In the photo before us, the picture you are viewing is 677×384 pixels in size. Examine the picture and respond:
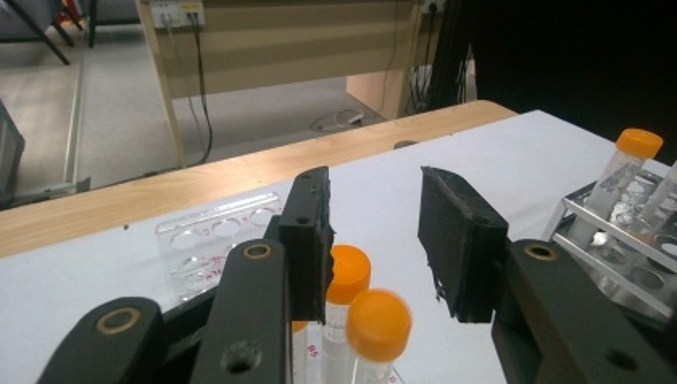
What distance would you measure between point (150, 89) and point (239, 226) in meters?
2.574

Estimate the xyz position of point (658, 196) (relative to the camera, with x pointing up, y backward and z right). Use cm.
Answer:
(-0.3, -25.0, 23.2)

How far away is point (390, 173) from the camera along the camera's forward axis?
39.8 cm

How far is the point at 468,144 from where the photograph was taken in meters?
0.460

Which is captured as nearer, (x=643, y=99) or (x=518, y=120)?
(x=518, y=120)

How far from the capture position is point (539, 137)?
0.485 metres

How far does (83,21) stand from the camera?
327.6cm

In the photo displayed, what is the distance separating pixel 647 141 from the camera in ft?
0.693

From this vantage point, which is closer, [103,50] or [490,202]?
[490,202]

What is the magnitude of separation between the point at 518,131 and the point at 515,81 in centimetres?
93.3

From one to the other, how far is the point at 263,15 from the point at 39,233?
127.6 cm

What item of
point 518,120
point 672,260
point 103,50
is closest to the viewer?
point 672,260

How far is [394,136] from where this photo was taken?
516 millimetres

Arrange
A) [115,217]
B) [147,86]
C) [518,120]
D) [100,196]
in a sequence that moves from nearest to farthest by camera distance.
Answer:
[115,217] → [100,196] → [518,120] → [147,86]

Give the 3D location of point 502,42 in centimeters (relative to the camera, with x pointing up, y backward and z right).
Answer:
(55.1, -128.4, 60.5)

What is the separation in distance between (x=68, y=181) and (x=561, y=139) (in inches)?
70.65

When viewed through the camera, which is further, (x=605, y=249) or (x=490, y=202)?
(x=490, y=202)

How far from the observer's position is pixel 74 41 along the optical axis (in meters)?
3.188

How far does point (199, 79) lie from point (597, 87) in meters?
1.371

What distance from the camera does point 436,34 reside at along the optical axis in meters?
1.744

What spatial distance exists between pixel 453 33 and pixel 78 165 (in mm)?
1741

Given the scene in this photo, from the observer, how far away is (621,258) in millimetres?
238

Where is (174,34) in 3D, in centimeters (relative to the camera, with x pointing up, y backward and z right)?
(57.0, -126.4, -59.3)
